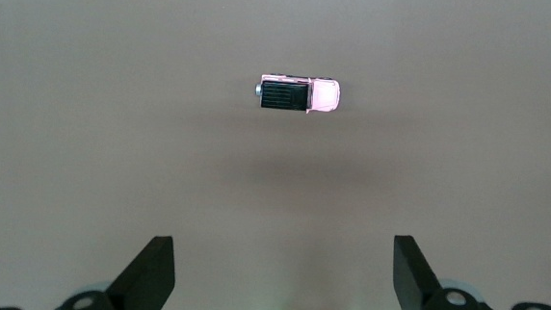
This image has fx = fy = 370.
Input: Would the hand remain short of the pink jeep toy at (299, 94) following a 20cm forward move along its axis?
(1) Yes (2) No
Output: (1)
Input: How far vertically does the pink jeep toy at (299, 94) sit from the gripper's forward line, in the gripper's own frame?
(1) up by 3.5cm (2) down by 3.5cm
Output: (1)
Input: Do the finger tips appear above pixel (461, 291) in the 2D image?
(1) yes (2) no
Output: (1)
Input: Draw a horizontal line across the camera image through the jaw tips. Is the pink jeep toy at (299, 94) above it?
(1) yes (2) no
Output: (1)
